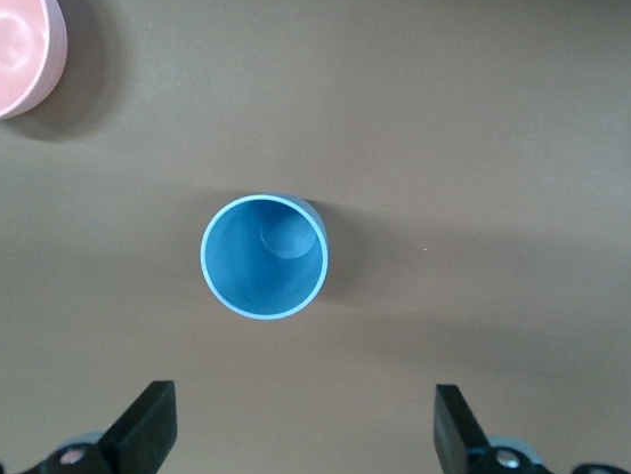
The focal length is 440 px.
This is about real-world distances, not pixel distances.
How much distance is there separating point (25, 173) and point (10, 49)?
99 mm

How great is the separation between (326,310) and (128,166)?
210 mm

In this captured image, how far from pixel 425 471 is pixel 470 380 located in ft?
0.329

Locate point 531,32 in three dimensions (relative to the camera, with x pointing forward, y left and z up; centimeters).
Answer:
(33.4, -16.9, 16.0)

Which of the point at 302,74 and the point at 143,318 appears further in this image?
the point at 143,318

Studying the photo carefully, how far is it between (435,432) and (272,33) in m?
0.315

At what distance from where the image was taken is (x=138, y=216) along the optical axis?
388 millimetres

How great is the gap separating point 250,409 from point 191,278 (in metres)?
0.135

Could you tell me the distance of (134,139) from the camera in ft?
1.235

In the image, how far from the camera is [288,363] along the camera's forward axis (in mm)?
402

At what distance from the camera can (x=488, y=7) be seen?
33.4 cm

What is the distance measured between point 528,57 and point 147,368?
16.68 inches

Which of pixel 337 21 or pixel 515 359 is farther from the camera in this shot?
pixel 515 359

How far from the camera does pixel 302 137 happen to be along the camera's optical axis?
36.4 centimetres

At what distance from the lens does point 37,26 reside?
1.153 feet

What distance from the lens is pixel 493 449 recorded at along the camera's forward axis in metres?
0.107

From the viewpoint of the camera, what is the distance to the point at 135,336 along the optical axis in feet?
1.344

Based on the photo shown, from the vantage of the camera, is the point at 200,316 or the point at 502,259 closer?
the point at 502,259

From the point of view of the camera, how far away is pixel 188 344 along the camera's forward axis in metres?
0.407

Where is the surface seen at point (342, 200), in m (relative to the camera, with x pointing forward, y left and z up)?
(0.371, -0.023, 0.031)

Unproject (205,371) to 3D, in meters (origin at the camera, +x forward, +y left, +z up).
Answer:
(0.410, 0.100, -0.124)
